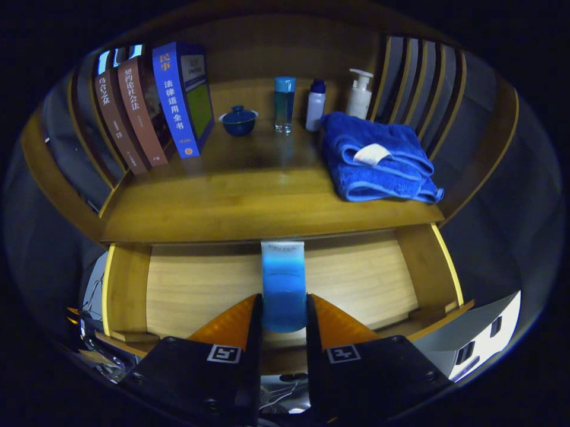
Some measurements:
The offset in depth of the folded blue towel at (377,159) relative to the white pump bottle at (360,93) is -8.8 cm.
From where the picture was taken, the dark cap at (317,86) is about 28.5 cm away.
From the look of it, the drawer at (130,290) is 20.8 cm from the camera.
